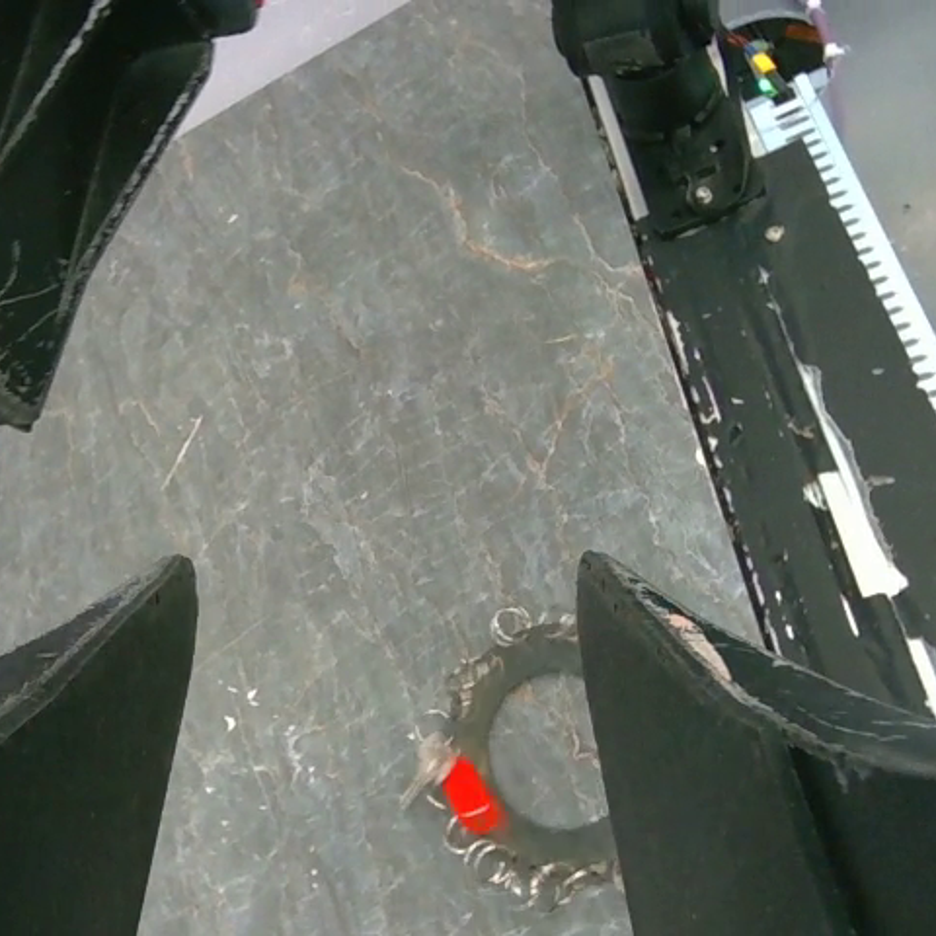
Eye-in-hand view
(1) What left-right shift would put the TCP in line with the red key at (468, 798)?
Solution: The left/right displacement of the red key at (468, 798) relative to the tool tip is 4.6 cm to the right.
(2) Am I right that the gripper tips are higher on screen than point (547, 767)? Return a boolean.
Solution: True.
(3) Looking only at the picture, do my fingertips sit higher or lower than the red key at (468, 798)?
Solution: The fingertips are higher in the picture.
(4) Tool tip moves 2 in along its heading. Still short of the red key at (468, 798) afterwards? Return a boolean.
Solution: true
